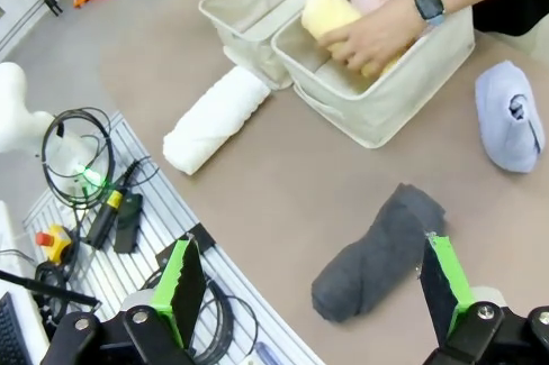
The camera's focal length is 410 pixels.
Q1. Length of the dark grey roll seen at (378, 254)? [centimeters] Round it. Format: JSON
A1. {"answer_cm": 21}

